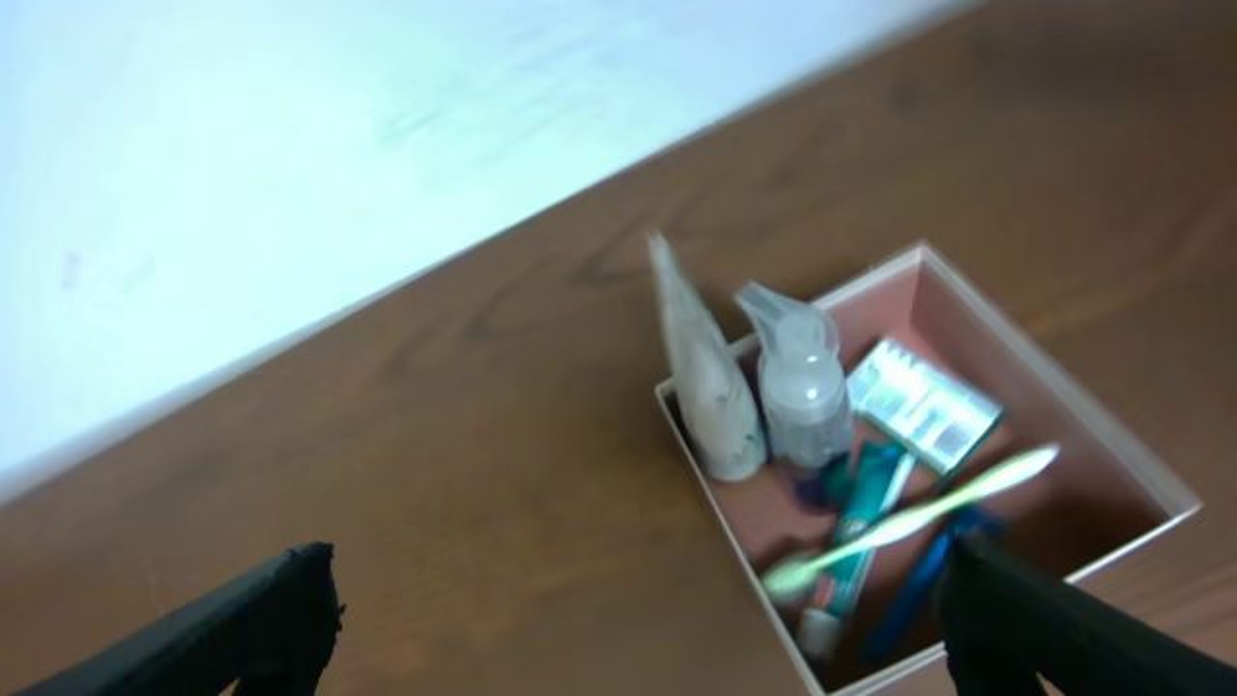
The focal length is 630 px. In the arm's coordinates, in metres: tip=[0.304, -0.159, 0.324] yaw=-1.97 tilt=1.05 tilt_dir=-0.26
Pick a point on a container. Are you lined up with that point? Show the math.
Container: at (1102, 503)
Where the gripper would land, going straight down: below the picture
Offset right in the picture ≈ 0.200 m
Offset up in the picture ≈ 0.091 m
Picture right, in the arm's axes = (cos(yaw), sin(yaw)) = (cos(-1.97), sin(-1.97)) = (-0.389, -0.921)
Picture up, in the arm's axes = (-sin(yaw), cos(yaw)) = (0.921, -0.389)
Move = offset right × picture right + offset up × picture up = 0.200 × (-0.389, -0.921) + 0.091 × (0.921, -0.389) = (0.006, -0.220) m
Target = tip + move = (0.304, -0.159) + (0.006, -0.220) = (0.310, -0.379) m
Length of the move = √(0.006² + (-0.220)²) = 0.220 m
Lined up (within 0.02 m)? 0.220 ≥ 0.02, so no
